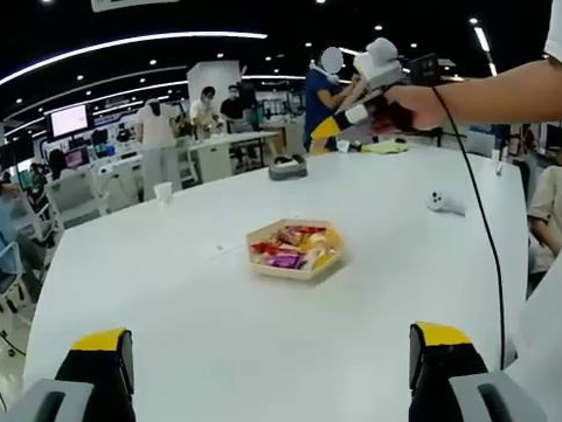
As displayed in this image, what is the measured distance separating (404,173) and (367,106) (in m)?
0.790

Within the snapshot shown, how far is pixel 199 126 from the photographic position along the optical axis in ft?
10.751

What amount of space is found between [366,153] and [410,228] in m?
0.976

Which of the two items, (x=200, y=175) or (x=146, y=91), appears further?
(x=146, y=91)

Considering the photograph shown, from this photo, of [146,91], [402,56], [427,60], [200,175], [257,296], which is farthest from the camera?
[146,91]

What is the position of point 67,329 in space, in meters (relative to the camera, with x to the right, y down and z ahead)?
(-0.392, 0.219, 0.289)

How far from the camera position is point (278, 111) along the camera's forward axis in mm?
5503

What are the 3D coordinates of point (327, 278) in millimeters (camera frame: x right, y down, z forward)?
(83, 119, 420)

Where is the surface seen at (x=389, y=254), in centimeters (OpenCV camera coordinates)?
(22.2, 8.7, 46.6)

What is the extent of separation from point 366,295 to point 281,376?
0.635 feet

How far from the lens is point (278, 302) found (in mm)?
377

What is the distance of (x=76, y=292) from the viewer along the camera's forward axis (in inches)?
15.31

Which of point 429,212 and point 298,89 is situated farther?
point 298,89

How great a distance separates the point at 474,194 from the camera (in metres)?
0.714

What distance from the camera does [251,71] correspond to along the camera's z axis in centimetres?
540.8

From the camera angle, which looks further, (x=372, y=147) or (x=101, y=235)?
(x=372, y=147)

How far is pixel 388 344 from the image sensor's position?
0.273m

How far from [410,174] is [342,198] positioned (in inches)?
17.02

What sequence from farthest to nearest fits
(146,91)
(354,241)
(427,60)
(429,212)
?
(146,91) → (427,60) → (429,212) → (354,241)

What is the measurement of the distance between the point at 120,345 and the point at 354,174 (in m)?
1.041

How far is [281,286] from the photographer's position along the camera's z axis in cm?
41.1

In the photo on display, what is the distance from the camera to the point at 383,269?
0.426 meters

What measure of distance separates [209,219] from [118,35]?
3740 millimetres
